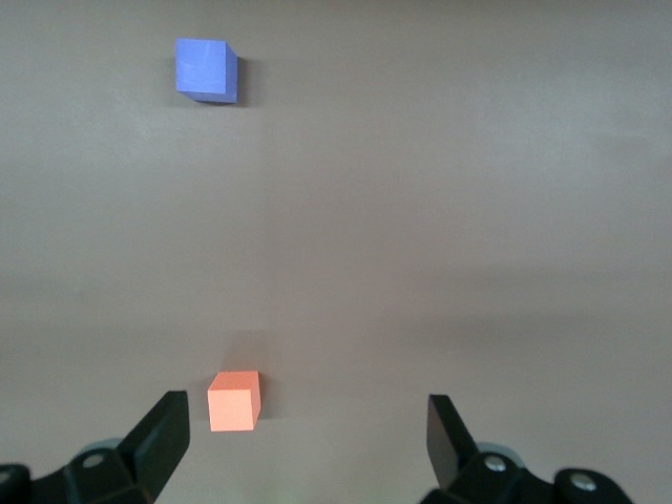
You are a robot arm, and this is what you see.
How wide do my fingers need to spread to hold the blue block?
=> 72 mm
Tell me the distance between the camera and the blue block.
=> 483 mm
